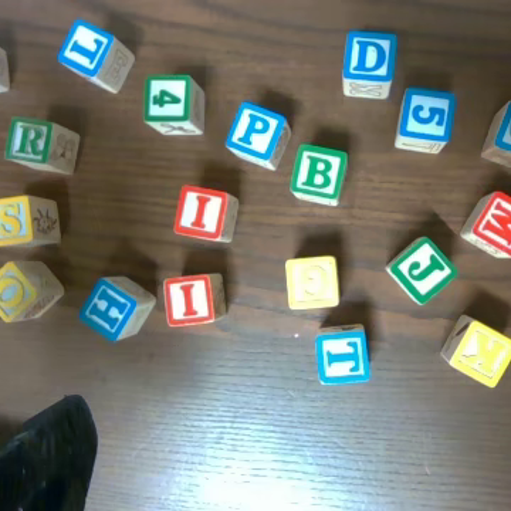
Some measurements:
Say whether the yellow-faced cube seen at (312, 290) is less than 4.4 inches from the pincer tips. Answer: no
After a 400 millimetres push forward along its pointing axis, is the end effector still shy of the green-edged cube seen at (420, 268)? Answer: no
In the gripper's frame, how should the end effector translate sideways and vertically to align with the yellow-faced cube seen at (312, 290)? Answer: left: 0.1 inches, down: 2.6 inches
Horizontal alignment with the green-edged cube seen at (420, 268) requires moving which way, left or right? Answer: right
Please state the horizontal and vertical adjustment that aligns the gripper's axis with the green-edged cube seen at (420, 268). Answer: right: 2.5 inches, down: 2.0 inches
